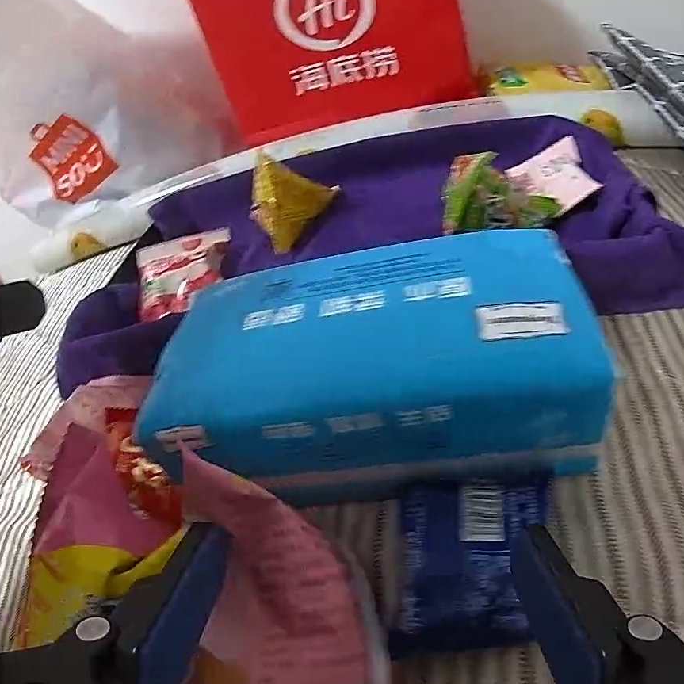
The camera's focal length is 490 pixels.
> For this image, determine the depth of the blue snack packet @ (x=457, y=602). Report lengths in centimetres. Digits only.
12.9
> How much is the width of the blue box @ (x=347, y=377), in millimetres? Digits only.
91
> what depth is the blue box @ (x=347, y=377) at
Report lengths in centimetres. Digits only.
14.2
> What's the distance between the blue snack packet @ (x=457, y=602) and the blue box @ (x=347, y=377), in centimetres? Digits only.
7.2
